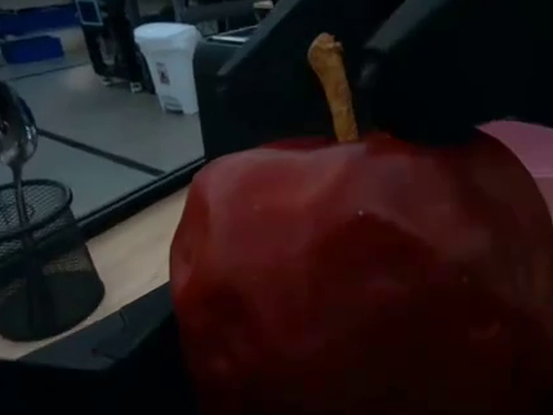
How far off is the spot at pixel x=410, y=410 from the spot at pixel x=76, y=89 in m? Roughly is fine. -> approximately 4.3 m
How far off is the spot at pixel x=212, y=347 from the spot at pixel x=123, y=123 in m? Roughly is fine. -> approximately 3.3 m
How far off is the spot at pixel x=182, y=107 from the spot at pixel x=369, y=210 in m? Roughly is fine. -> approximately 3.3 m
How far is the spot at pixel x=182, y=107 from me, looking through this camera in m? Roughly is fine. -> approximately 3.2 m
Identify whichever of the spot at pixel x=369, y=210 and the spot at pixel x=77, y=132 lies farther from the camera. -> the spot at pixel x=77, y=132
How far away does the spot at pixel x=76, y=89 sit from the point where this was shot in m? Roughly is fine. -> approximately 3.8 m
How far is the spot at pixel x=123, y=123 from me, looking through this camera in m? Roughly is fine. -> approximately 3.1 m
